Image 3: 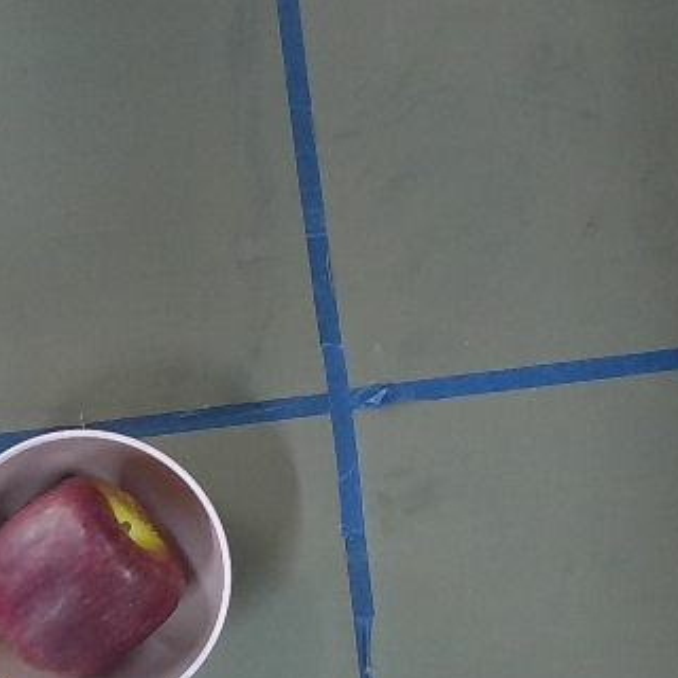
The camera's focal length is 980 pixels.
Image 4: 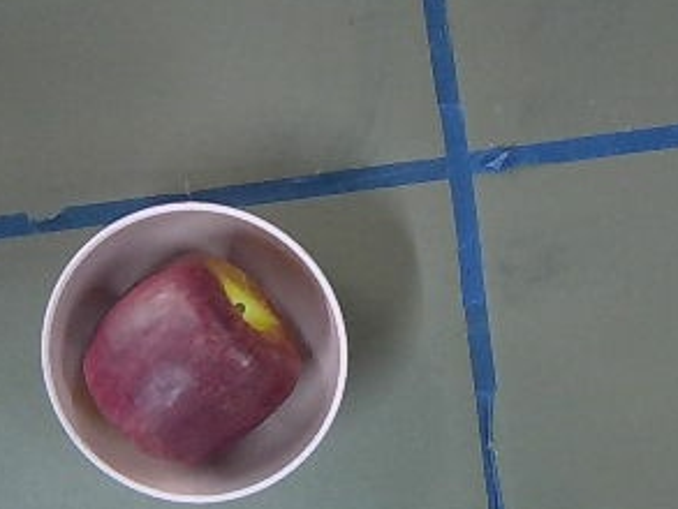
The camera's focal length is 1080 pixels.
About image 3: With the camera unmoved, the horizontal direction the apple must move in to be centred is right.
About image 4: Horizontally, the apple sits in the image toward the left.
